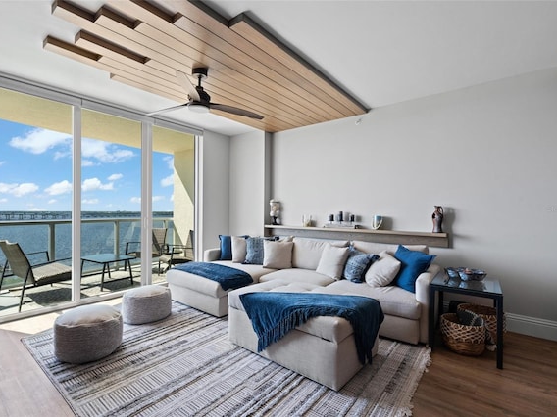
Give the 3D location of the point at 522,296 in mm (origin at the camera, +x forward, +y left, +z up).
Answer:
(3200, -2578, -930)

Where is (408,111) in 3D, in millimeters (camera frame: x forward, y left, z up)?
(3911, -1700, 1280)

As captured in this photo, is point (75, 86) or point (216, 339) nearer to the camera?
point (216, 339)

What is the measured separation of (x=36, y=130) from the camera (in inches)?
137

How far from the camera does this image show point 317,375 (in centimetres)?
215

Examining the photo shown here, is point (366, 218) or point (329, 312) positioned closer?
point (329, 312)

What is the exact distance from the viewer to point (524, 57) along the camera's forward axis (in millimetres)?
2871

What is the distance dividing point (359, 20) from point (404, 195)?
92.6 inches

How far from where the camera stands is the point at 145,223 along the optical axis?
4467 mm

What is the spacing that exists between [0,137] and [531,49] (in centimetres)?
553

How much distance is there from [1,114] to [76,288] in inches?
88.4

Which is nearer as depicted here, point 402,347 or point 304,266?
point 402,347

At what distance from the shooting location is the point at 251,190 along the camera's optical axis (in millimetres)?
5490

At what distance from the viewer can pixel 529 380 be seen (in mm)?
2305

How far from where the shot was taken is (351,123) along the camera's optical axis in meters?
4.42

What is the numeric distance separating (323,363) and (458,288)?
1400 millimetres

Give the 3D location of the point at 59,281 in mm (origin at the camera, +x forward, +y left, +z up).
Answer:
(3541, 2716, -905)

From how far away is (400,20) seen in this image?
228cm

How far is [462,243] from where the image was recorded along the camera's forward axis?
140 inches

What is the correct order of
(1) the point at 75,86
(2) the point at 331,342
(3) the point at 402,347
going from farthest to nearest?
(1) the point at 75,86 > (3) the point at 402,347 > (2) the point at 331,342

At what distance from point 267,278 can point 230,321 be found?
103 cm

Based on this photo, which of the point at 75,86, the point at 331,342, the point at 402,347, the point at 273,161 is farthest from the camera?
the point at 273,161

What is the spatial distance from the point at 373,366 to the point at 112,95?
4.26 m
